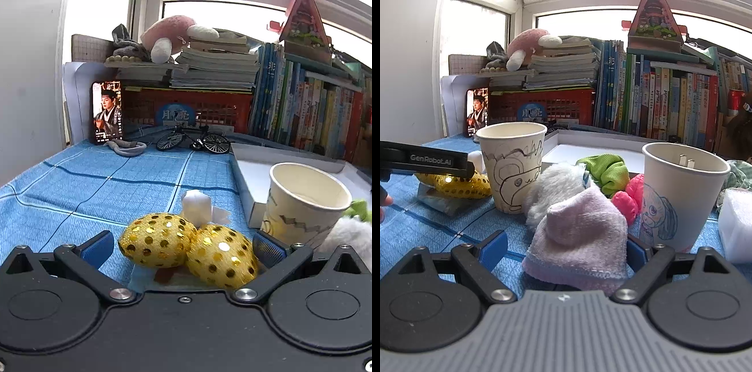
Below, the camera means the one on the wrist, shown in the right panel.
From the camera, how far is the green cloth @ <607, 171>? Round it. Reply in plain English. The estimated depth of the green cloth @ <607, 171> from the camera is 0.22 meters.
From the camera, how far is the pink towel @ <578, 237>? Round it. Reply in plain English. The estimated depth of the pink towel @ <578, 237> from the camera is 0.14 meters.
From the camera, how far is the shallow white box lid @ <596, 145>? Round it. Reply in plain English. The estimated depth of the shallow white box lid @ <596, 145> from the camera is 0.48 meters.
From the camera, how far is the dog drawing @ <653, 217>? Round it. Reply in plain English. The estimated depth of the dog drawing @ <653, 217> from the camera is 0.16 meters.
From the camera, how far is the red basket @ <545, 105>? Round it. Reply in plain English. The estimated depth of the red basket @ <545, 105> from the camera is 0.61 meters.
